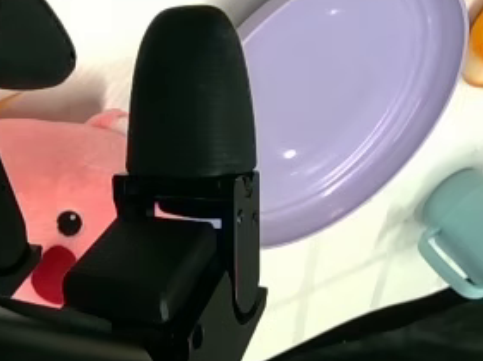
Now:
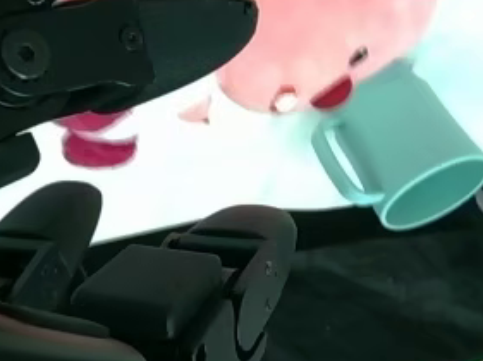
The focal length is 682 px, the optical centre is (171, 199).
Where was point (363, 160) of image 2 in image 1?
[467, 259]
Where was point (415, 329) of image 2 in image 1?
out of view
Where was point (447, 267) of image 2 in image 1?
out of view
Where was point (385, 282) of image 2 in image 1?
out of view
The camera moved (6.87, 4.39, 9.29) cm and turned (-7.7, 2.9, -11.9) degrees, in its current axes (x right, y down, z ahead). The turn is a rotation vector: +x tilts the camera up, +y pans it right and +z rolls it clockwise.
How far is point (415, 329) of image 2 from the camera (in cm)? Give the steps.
Same point in image 1: out of view, so can't triangulate
Depth ≈ 91.3 cm
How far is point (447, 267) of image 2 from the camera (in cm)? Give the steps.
Same point in image 1: out of view, so can't triangulate
Depth ≈ 96.2 cm
